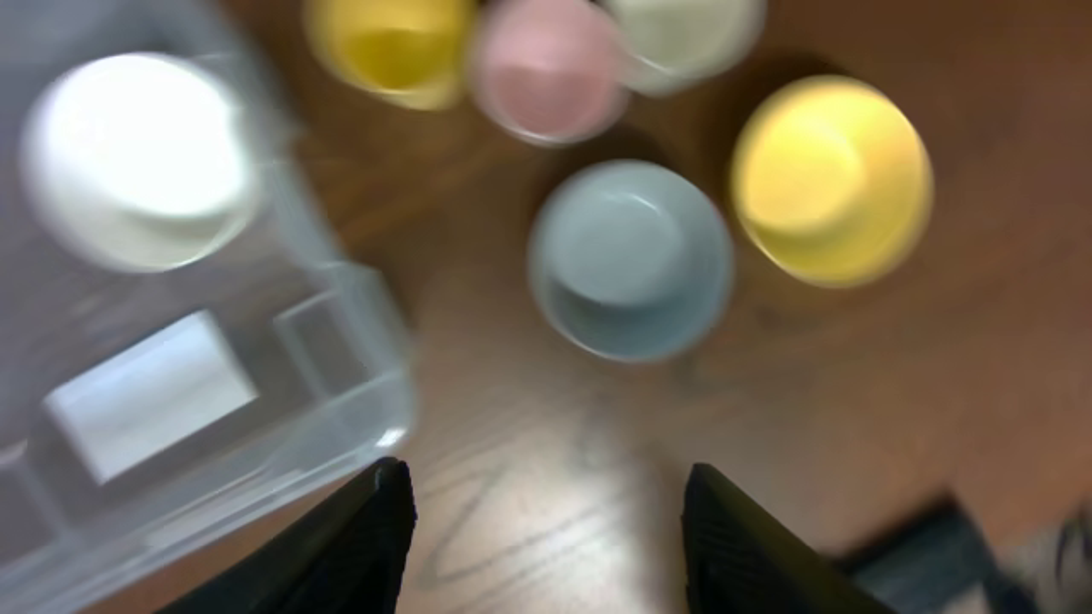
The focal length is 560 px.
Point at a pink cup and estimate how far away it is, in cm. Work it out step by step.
Position in the image: (548, 58)
Edges: (471, 72), (620, 72)
Size in pixels = 620 - 471 = 149 px
Actual size ≈ 7.9 cm
Distance = focal length · actual size / size in pixels = 560 · 7.9 / 149 = 29.7 cm
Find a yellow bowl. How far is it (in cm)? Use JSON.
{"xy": [831, 171], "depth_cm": 38.1}
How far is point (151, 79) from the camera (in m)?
0.32
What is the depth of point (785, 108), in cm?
35.8
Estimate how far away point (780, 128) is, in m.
0.37
